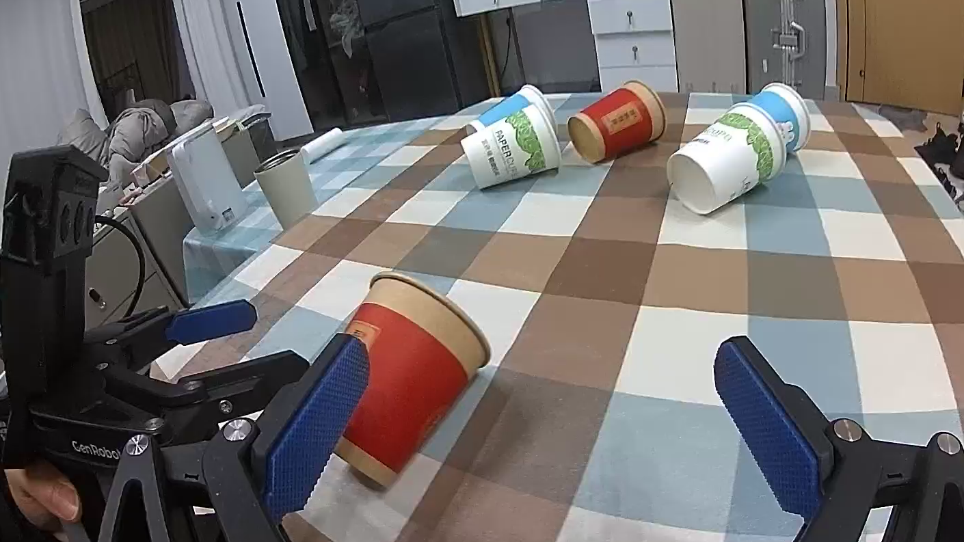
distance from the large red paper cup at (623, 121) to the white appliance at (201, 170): 84 cm
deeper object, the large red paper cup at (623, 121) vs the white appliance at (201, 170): the white appliance
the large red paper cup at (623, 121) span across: 6 cm
